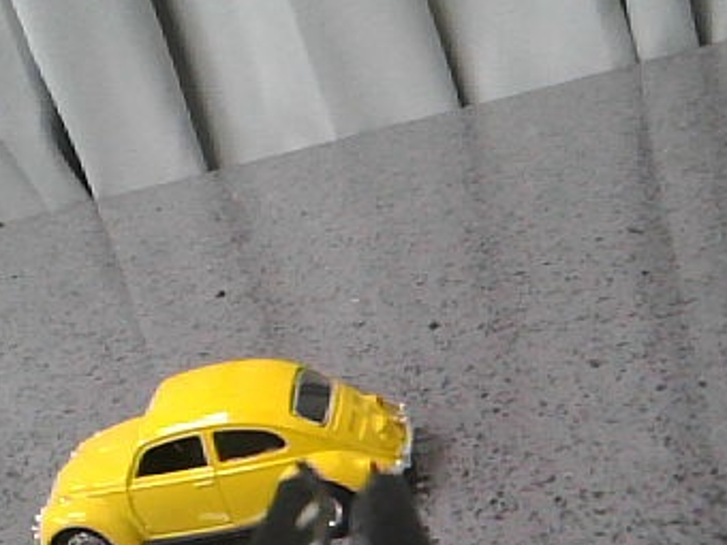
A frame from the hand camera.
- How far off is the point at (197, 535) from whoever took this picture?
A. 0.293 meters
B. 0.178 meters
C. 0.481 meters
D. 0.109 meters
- A
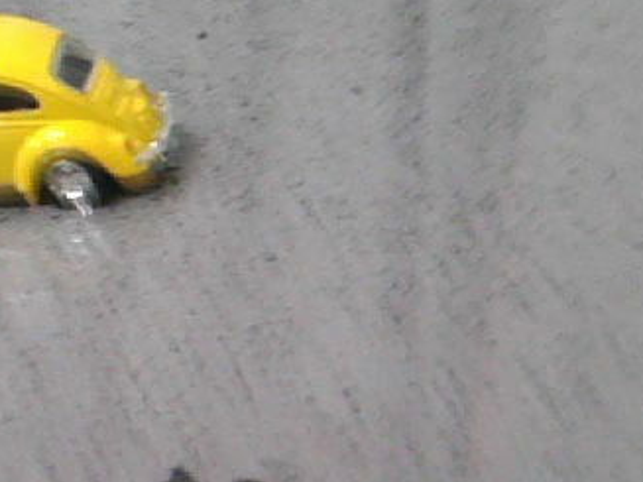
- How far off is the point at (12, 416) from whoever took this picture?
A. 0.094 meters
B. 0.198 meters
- B
